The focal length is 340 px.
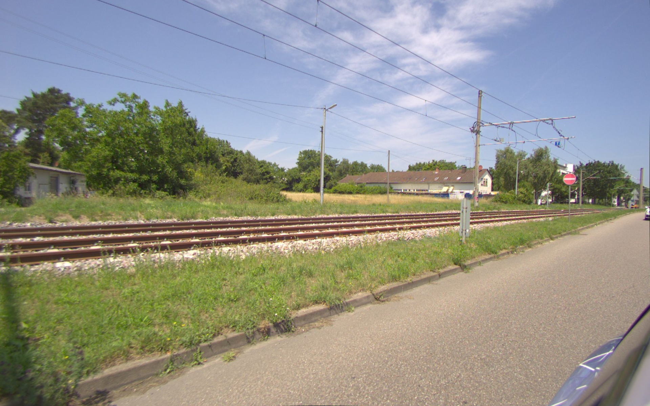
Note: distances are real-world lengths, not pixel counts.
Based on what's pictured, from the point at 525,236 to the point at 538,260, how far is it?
2.58 meters

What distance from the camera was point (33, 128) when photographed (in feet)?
212

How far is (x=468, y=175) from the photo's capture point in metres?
70.4

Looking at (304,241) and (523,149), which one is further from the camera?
(523,149)

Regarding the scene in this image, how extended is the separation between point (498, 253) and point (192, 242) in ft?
24.7

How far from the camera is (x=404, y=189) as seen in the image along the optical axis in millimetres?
79605

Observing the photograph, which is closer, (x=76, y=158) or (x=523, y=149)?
(x=76, y=158)

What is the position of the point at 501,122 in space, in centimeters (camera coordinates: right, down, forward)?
(1580, -642, 2937)

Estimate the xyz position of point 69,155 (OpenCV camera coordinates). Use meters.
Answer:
(-19.70, -3.28, 26.42)

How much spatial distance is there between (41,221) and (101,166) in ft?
65.7

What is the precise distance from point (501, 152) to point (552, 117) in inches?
2251

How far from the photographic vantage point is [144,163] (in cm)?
2628

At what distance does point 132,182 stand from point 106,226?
19.9 meters

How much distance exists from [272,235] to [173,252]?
2.86 meters

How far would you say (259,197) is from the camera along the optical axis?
27914 mm

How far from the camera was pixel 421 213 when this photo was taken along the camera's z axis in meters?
20.7

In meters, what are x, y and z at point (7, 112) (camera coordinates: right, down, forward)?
(-61.35, -16.29, 65.83)

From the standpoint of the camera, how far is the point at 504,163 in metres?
78.2

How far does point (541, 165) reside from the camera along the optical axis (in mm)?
71768

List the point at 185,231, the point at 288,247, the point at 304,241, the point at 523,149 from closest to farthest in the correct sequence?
the point at 288,247
the point at 304,241
the point at 185,231
the point at 523,149

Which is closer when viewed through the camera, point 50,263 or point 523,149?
point 50,263

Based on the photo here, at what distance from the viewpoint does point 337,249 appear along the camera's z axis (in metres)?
7.14

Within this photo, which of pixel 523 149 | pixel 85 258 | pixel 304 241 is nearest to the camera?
pixel 85 258
